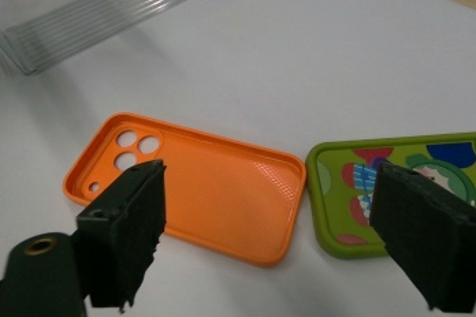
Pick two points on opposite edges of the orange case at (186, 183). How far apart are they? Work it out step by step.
Physical size ≈ 7.6 cm
Edges: (169, 233), (204, 132)
Size in pixels = sqrt((204 - 169)^2 + (233 - 132)^2) = 107 px
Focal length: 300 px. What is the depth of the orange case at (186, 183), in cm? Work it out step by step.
Depth = focal length * physical size / size in pixels = 300 * 7.6 / 107 = 21.3 cm
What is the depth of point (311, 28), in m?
0.289
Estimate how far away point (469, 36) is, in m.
0.263
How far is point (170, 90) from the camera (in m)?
0.257
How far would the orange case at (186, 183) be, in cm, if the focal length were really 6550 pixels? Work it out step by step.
Depth = focal length * physical size / size in pixels = 6550 * 7.6 / 107 = 465.2 cm
